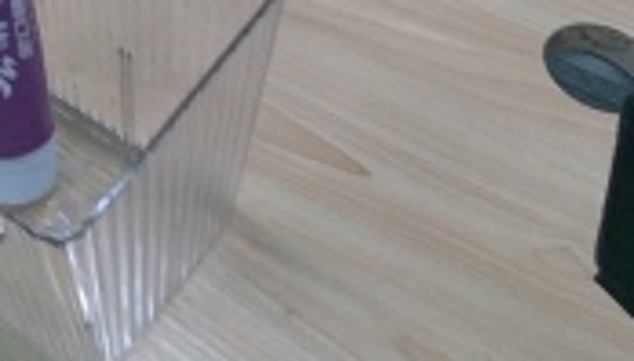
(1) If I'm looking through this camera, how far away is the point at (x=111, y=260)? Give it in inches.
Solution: 7.3 inches.
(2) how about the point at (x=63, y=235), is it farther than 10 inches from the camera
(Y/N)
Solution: N
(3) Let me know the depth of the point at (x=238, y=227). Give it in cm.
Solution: Looks like 28.4 centimeters.
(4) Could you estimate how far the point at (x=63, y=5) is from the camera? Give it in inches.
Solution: It's about 10.2 inches away.
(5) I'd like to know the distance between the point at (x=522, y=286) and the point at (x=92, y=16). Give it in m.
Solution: Approximately 0.173 meters.
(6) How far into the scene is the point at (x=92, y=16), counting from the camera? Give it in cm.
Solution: That's 25.4 centimeters.
